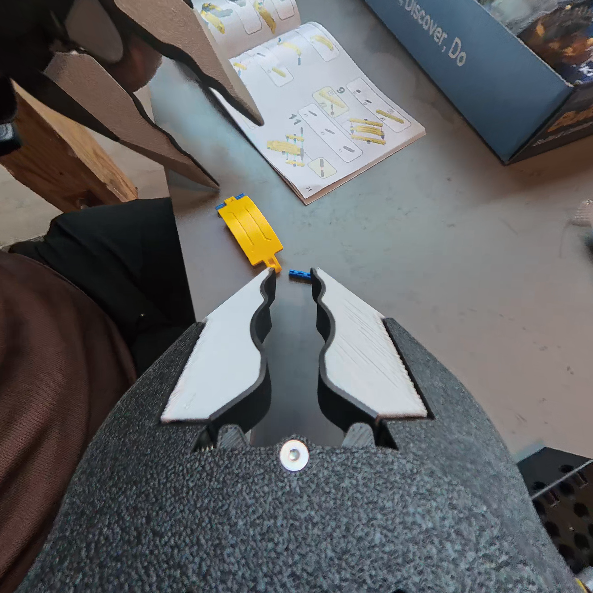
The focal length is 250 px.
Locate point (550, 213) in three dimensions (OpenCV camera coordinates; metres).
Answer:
(0.187, -0.061, 0.184)

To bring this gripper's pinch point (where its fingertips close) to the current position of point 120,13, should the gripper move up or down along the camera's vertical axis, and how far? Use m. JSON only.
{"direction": "up", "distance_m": 0.136}

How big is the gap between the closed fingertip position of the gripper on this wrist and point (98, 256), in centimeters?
27.5

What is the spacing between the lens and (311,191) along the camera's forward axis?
19.0 centimetres

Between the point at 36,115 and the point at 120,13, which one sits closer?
the point at 120,13

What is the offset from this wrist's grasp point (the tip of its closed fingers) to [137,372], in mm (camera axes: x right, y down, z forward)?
(-158, 90, 97)

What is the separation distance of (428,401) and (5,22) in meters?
0.246

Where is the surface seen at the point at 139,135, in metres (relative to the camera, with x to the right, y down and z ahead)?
(-0.099, -0.101, 0.156)

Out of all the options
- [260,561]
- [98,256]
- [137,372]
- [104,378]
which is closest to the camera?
[260,561]

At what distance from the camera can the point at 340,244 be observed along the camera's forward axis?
0.179 m

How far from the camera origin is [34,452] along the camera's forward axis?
16.3 centimetres

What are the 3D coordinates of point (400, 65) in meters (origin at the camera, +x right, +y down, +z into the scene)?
(0.101, -0.223, 0.240)

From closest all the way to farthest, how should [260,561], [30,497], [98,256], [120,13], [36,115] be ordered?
[260,561] → [120,13] → [30,497] → [98,256] → [36,115]

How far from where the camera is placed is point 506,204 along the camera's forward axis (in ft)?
0.613

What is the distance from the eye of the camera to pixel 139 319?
27.2 centimetres

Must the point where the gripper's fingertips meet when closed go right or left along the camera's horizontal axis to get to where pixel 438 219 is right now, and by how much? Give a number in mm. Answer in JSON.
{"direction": "right", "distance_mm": 105}

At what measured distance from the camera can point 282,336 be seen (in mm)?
158

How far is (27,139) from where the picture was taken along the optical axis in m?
0.632

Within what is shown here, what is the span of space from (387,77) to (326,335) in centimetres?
26.9

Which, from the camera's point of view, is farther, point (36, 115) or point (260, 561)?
point (36, 115)

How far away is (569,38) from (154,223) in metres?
0.429

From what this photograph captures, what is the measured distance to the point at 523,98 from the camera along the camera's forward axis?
169 mm

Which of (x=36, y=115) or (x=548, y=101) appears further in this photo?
(x=36, y=115)

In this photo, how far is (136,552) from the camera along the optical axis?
0.130 ft

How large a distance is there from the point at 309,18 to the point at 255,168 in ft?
0.686

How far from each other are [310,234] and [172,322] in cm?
22.4

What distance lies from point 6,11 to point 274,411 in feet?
0.789
